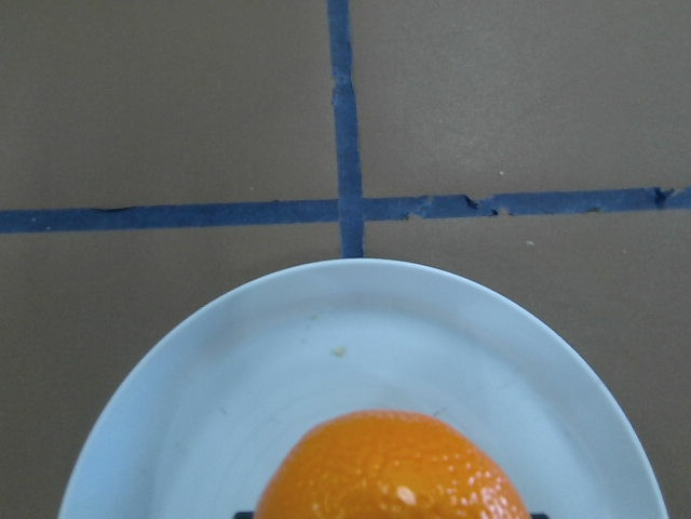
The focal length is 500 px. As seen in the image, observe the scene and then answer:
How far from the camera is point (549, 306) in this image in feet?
0.632

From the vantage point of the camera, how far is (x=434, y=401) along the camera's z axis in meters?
0.180

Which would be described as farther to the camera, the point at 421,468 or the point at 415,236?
the point at 415,236

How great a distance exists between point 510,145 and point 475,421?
11.2 cm

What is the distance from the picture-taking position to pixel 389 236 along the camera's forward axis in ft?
0.655

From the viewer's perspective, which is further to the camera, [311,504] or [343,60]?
[343,60]

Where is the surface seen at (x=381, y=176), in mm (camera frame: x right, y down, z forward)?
(14, -33, 206)

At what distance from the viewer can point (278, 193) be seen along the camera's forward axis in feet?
0.671

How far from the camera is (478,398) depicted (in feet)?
0.589

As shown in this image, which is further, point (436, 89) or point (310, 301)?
point (436, 89)

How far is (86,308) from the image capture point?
0.629ft

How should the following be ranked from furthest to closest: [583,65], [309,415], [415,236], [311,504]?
[583,65], [415,236], [309,415], [311,504]

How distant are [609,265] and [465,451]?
9.7 cm

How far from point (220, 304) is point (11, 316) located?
0.087 m

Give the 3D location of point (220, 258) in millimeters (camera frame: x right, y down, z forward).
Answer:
(-50, 0, 197)

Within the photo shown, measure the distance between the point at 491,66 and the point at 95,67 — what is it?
175mm

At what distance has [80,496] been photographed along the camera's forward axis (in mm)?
157

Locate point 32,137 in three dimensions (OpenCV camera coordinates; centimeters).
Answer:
(-13.2, -5.1, 21.0)

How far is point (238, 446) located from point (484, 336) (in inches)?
3.77

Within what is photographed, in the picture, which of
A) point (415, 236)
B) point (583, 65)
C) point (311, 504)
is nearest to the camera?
point (311, 504)

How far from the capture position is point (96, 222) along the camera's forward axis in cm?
20.1

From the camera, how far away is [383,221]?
0.201 metres

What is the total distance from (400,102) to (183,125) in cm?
9.3
